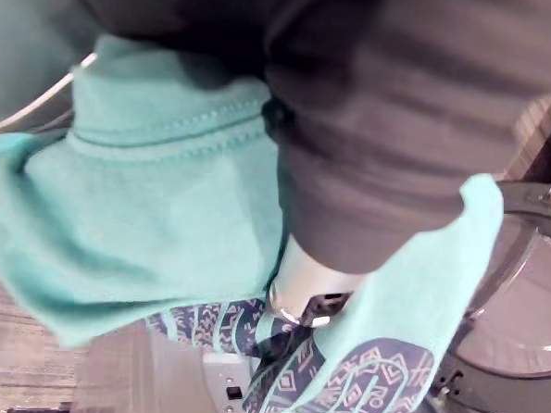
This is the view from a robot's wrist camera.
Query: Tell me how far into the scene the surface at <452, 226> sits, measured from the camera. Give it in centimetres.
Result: It's about 9.9 cm away.
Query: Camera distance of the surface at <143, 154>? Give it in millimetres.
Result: That's 67 mm.
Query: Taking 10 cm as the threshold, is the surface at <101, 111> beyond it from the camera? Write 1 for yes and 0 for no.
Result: 0
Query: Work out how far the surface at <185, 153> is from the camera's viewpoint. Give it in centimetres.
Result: Depth: 6.3 cm.
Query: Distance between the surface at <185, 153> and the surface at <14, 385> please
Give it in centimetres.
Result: Estimated: 79.9 cm.
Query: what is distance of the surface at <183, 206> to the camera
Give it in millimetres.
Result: It's about 71 mm away.
